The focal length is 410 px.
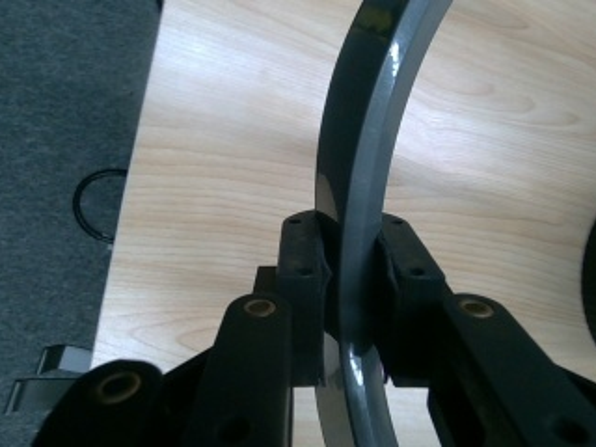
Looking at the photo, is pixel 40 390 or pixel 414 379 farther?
pixel 40 390

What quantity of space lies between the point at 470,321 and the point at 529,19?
366 millimetres

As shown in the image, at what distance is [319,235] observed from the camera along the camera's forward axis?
0.09 meters

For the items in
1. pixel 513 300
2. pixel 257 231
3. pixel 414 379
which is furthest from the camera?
pixel 513 300

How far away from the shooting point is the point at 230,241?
0.27 meters

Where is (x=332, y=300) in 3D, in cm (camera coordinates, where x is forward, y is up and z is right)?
(9.1, -1.7, 0.8)

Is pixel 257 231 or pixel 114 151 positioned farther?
pixel 114 151

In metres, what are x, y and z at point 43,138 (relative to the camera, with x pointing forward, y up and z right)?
(0.789, 0.165, -0.496)

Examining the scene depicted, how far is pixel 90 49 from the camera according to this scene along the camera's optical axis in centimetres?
80.9

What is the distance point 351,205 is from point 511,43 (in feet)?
1.07

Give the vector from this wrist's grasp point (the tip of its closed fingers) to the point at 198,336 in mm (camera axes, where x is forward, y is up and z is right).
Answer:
(148, -65, -75)

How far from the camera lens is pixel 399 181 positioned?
0.30 m

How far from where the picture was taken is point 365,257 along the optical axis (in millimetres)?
90

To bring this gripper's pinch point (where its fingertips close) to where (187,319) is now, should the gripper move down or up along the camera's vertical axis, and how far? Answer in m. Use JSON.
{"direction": "down", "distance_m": 0.054}

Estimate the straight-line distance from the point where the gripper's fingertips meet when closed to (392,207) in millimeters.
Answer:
195

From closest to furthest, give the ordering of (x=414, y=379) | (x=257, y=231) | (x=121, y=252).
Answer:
(x=414, y=379)
(x=121, y=252)
(x=257, y=231)

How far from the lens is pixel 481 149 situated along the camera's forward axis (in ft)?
1.05

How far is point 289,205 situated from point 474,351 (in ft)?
0.72

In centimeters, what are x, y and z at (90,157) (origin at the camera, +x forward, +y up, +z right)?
(81.0, 13.2, -41.6)

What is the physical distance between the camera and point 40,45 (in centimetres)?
78.6

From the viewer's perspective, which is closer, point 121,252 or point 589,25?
point 121,252

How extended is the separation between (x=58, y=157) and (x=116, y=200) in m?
0.13

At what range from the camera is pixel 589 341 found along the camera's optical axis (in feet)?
1.16

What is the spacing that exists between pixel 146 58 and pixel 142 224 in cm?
71.0

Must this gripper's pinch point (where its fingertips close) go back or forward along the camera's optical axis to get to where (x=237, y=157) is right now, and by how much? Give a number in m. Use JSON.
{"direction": "forward", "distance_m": 0.155}

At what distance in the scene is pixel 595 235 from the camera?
347mm

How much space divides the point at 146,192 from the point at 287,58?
0.429ft
